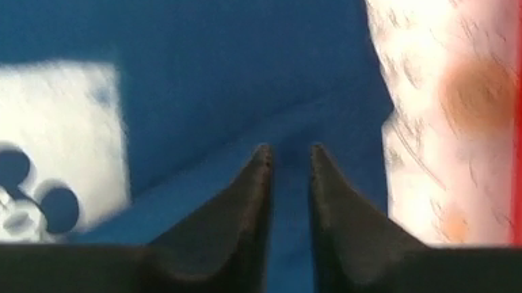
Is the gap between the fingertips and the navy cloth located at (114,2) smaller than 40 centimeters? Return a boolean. true
